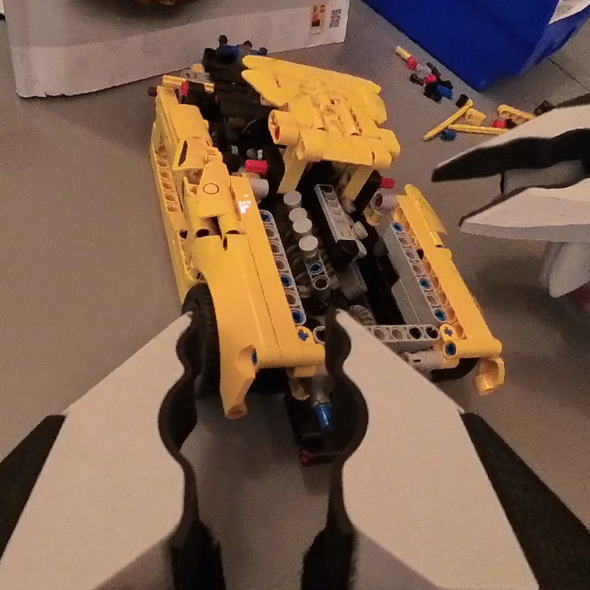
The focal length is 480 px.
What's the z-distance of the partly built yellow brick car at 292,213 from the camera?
0.212 meters.
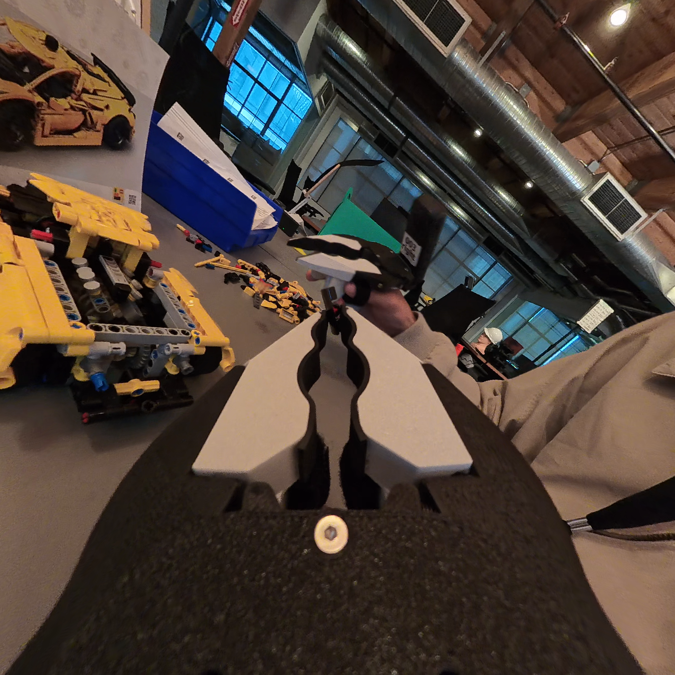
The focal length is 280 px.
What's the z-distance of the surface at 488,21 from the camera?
2.996 meters.
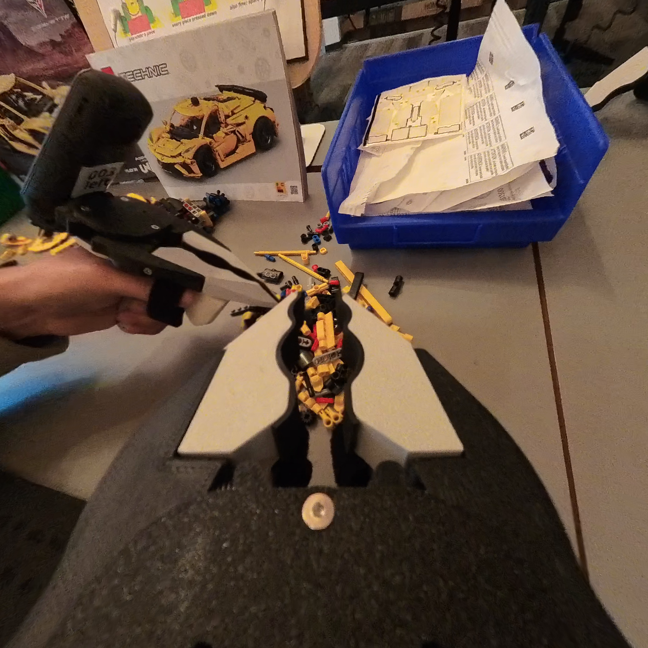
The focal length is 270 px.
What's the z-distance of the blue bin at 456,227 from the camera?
0.256 meters.
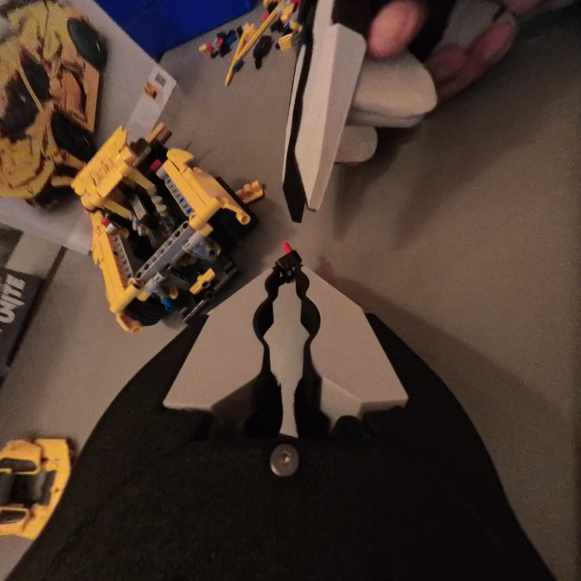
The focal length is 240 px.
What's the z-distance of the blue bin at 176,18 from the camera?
0.346 meters.
